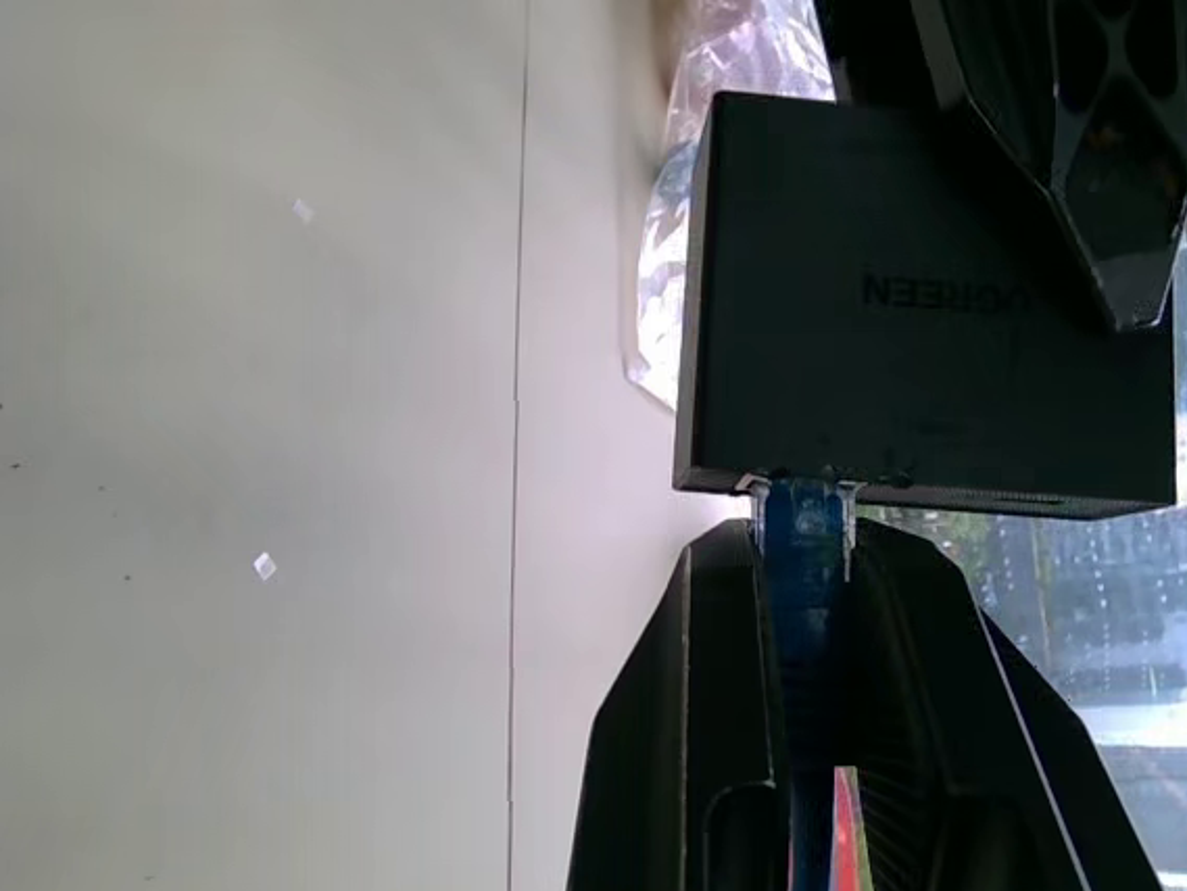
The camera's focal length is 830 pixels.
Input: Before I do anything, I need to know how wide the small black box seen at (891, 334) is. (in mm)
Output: approx. 59 millimeters
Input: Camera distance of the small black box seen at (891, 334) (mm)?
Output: approx. 97 millimeters
